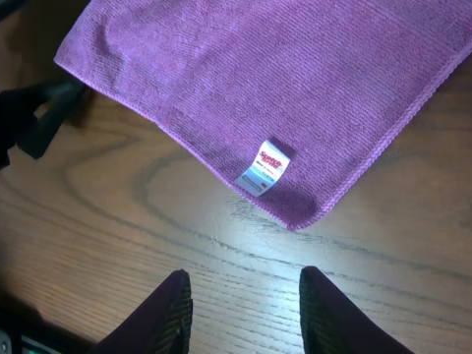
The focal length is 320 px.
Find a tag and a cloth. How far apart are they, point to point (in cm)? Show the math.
Tag: at (258, 178), depth ≈ 21.1 cm
Cloth: at (308, 75), depth ≈ 19.6 cm
Gap across the image ≈ 7.0 cm
Depth gap = 21.1 - 19.6 = 1.5 cm
Straight-line distance = sqrt(gap across the image^2 + depth gap^2) = sqrt(7.0^2 + 1.5^2) = 7.2 cm
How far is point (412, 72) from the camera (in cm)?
17.1
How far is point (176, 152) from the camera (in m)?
0.243
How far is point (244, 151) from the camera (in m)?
0.220
